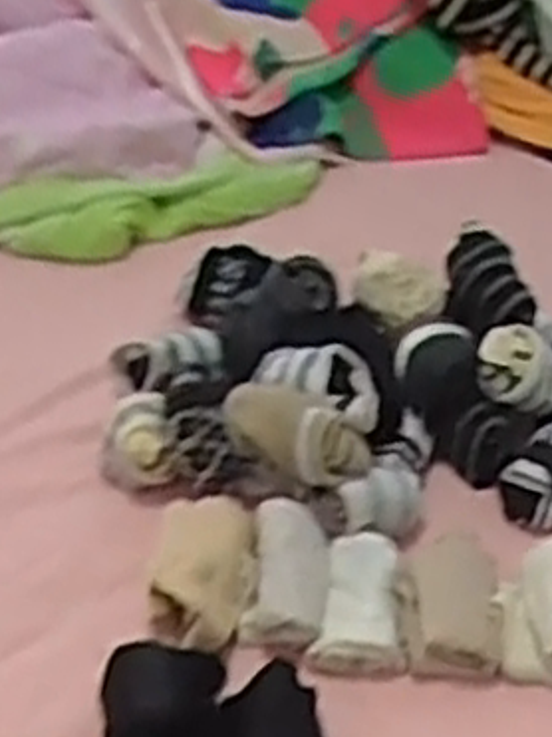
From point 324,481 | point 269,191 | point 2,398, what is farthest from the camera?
point 269,191

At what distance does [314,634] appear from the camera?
89.6 centimetres

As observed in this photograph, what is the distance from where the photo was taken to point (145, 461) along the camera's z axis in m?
1.010

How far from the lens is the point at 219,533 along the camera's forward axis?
3.095 feet

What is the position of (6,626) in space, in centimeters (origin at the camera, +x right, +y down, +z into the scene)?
(-18.7, 17.9, 94.6)

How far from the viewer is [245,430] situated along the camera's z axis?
3.238 ft

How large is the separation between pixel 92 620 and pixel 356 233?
54.0cm

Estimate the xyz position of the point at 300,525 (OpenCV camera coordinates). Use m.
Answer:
(0.017, 0.109, 0.950)

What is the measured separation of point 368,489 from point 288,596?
100 millimetres

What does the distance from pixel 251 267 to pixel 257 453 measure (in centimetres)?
22.4

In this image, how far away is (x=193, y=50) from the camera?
1412mm

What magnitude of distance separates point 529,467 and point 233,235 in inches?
18.61

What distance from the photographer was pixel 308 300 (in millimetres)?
1088

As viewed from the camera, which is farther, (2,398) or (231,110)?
(231,110)

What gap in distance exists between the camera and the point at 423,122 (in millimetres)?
1394

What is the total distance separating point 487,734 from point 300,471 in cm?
22.4

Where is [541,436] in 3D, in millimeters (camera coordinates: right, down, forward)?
(195, 50, 1005)

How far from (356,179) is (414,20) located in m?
0.161

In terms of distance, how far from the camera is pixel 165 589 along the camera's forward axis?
900 mm

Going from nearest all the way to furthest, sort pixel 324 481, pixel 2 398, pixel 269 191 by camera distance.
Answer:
pixel 324 481
pixel 2 398
pixel 269 191

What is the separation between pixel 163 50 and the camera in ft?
4.589

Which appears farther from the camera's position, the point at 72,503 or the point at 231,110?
the point at 231,110

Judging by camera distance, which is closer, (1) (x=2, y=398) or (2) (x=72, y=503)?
(2) (x=72, y=503)
